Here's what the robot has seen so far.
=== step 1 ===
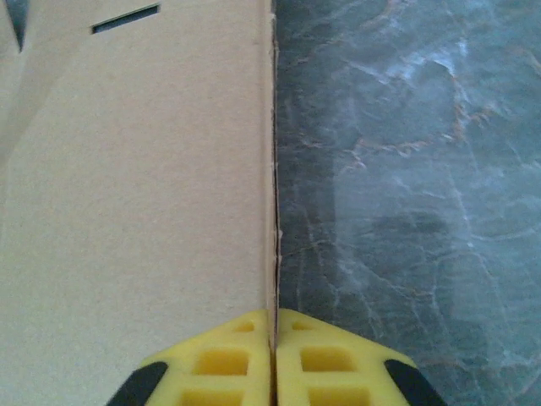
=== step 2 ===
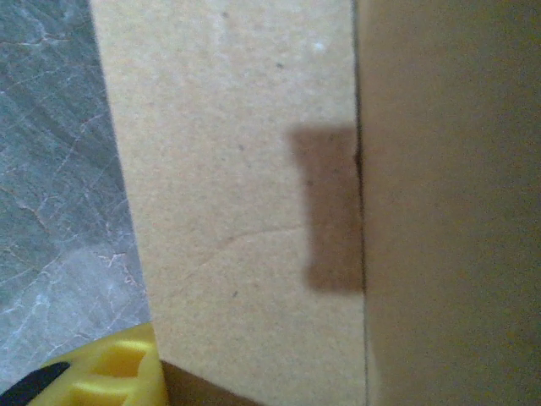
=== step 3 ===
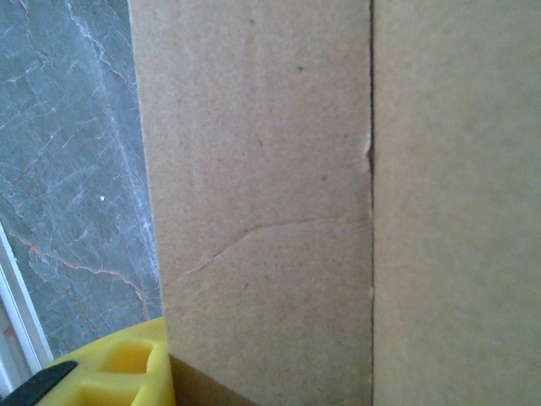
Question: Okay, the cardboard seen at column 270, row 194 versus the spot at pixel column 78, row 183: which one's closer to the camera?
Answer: cardboard seen at column 270, row 194

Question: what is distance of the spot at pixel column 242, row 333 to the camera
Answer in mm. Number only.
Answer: 62

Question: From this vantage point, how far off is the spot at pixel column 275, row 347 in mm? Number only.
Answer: 61

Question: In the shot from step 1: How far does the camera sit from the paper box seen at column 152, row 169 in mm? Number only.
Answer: 133

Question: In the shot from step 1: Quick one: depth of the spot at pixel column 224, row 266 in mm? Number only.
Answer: 116

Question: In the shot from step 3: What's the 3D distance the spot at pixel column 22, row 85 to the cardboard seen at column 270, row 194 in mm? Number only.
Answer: 243

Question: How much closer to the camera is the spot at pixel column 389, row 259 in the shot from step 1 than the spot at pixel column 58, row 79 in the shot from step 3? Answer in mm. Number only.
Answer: 115

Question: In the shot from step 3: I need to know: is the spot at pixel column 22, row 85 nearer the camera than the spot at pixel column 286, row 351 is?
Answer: No

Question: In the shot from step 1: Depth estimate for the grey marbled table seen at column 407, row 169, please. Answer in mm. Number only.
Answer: 103

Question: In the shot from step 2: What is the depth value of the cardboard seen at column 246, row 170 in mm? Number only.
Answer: 53

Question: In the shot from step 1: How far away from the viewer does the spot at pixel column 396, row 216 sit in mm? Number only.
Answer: 102

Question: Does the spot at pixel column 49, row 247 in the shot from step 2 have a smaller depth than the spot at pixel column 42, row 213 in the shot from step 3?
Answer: Yes

